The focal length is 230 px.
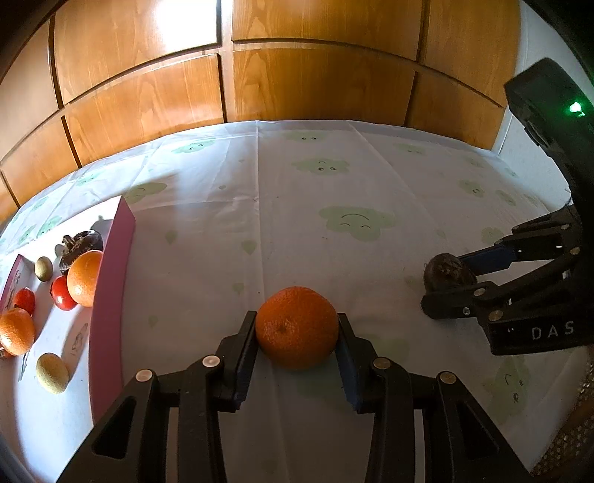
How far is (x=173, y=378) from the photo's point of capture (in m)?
0.07

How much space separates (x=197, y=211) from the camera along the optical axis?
0.599 feet

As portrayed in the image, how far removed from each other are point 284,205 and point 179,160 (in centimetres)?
17.5

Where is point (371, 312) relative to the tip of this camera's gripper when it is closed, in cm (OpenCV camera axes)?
(4.7, -0.2, 0.0)

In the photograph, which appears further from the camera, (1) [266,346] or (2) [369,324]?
(2) [369,324]

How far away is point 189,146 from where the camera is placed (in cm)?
28.1

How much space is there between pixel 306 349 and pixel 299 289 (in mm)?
28

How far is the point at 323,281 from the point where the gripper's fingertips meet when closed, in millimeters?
31

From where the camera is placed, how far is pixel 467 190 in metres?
0.25

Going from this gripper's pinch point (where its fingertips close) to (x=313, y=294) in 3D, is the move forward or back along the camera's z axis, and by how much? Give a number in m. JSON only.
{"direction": "back", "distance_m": 0.027}

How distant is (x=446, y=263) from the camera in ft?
0.43

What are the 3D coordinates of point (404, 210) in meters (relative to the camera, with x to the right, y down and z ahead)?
(0.107, -0.048, 0.202)

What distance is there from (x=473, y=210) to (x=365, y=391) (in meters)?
0.28

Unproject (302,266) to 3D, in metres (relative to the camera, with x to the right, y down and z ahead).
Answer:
(0.005, 0.005, 0.151)

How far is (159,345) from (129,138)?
44.4cm

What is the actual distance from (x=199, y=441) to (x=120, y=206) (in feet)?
0.58

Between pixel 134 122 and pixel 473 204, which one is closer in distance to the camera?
pixel 473 204

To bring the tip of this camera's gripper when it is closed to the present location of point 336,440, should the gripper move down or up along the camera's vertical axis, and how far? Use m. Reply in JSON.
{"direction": "down", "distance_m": 0.051}

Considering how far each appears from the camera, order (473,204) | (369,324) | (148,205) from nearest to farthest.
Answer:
(369,324) < (148,205) < (473,204)

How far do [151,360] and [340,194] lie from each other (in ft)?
0.67

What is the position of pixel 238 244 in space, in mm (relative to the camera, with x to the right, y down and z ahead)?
(-41, -11, 161)

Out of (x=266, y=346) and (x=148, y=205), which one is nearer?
(x=266, y=346)

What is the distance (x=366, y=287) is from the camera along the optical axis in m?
0.14

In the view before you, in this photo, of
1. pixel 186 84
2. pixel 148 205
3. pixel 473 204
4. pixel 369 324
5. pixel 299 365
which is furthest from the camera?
pixel 186 84

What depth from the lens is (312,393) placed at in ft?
0.32

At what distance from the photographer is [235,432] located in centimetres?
8.2

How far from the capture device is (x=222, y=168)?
23.2 cm
